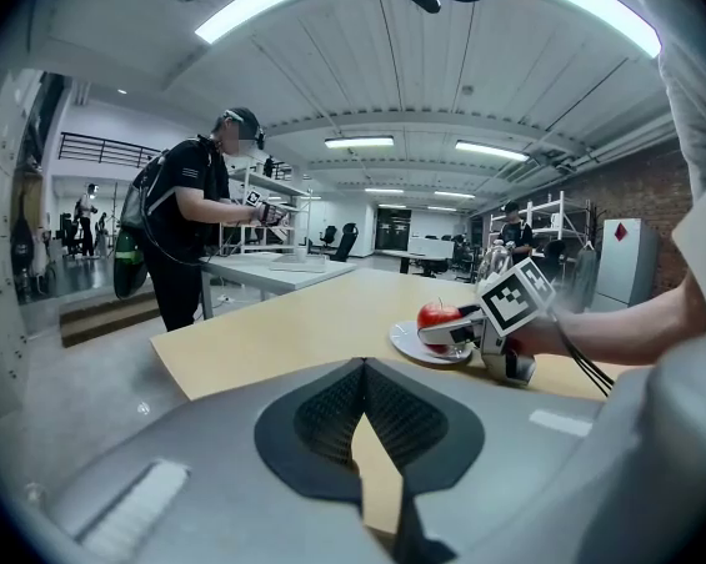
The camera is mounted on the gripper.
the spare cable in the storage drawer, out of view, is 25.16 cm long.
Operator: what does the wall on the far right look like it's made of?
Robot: brick
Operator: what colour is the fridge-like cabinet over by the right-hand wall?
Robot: white or pale grey
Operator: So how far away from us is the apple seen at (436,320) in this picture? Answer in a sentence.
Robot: I'd say 0.30 m.
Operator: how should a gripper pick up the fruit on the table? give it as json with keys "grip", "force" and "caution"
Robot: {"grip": "close around the sides at its widest part", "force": "gentle but firm", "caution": "don't squeeze hard or it may bruise, and wait for the other hand to let go"}
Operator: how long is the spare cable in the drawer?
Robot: 25.16 cm
